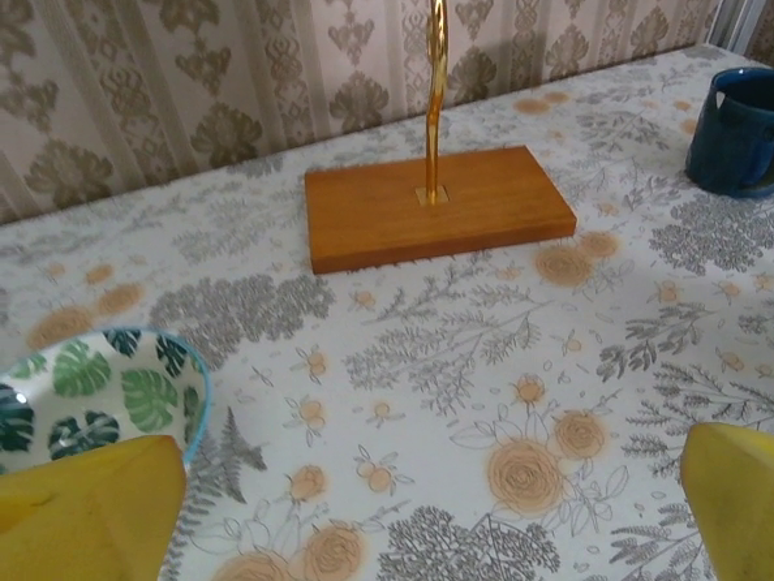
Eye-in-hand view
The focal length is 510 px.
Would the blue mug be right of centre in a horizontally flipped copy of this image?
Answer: No.
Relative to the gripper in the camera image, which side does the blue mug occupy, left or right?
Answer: Right.
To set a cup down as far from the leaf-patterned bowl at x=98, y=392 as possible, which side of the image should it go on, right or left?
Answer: Right.
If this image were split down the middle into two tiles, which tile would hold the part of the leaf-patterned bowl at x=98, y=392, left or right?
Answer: Left.
